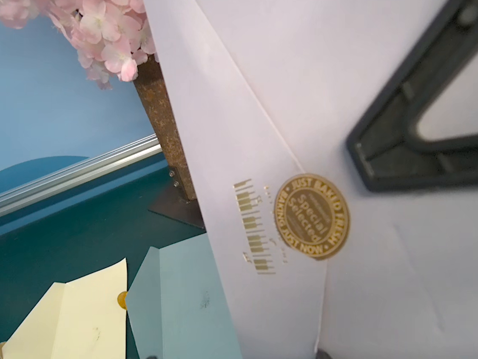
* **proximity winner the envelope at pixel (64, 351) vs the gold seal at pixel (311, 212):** gold seal
